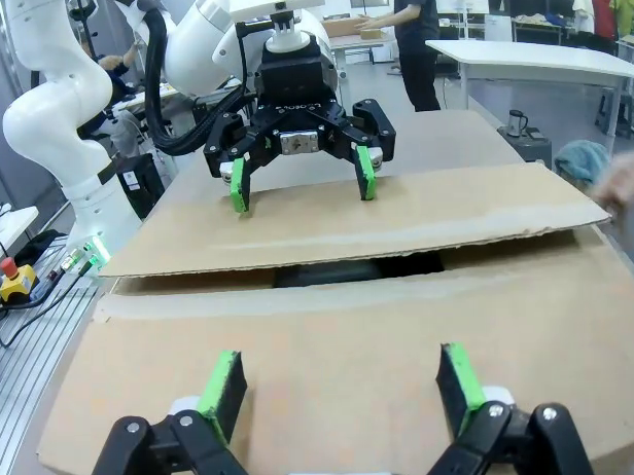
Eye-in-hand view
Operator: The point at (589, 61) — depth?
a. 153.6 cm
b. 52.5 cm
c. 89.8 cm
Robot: c
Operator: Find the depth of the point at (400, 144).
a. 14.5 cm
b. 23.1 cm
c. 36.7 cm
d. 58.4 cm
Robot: d
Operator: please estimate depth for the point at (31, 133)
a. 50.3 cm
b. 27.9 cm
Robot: a
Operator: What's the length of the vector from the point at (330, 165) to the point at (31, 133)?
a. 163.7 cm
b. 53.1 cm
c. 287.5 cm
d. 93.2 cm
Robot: b
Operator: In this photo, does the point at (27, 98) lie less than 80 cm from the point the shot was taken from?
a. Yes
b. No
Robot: a
